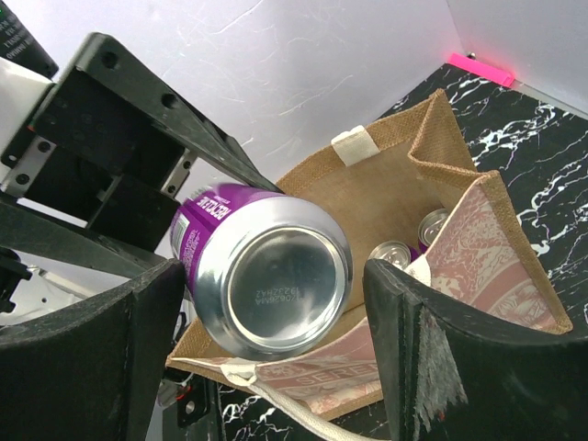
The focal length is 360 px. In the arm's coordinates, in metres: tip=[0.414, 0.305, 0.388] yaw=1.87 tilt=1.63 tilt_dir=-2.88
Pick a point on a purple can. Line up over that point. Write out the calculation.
Purple can: pixel (264, 254)
Going straight down, the gripper lands at: (480, 439)
Offset right in the picture ≈ 0.007 m (measured parallel to the ground, though from here the point appears left of the landing spot)
Offset up in the picture ≈ -0.008 m (measured parallel to the ground, though from here the point appears above the landing spot)
Picture right, in the arm's axes = (cos(yaw), sin(yaw)) = (cos(1.87), sin(1.87)) = (-0.295, 0.956)
Picture up, in the arm's axes = (-sin(yaw), cos(yaw)) = (-0.956, -0.295)
Move = offset right × picture right + offset up × picture up = 0.007 × (-0.295, 0.956) + (-0.008) × (-0.956, -0.295) = (0.006, 0.009) m
Target = tip + move = (0.414, 0.305) + (0.006, 0.009) = (0.420, 0.314) m
Length of the move = √(0.006² + 0.009²) = 0.011 m
Lined up before the move (within 0.02 m)? 0.011 < 0.02, so yes
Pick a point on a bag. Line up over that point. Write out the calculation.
Bag: pixel (382, 176)
Going straight down, the gripper lands at: (480, 439)
Offset right in the picture ≈ 0.019 m (measured parallel to the ground, though from here the point appears left of the landing spot)
Offset up in the picture ≈ 0.216 m
Picture right, in the arm's axes = (cos(yaw), sin(yaw)) = (cos(1.87), sin(1.87)) = (-0.295, 0.956)
Picture up, in the arm's axes = (-sin(yaw), cos(yaw)) = (-0.956, -0.295)
Move = offset right × picture right + offset up × picture up = 0.019 × (-0.295, 0.956) + 0.216 × (-0.956, -0.295) = (-0.212, -0.046) m
Target = tip + move = (0.414, 0.305) + (-0.212, -0.046) = (0.202, 0.259) m
Length of the move = √((-0.212)² + (-0.046)²) = 0.217 m
Lined up before the move (within 0.02 m)? 0.217 ≥ 0.02, so no
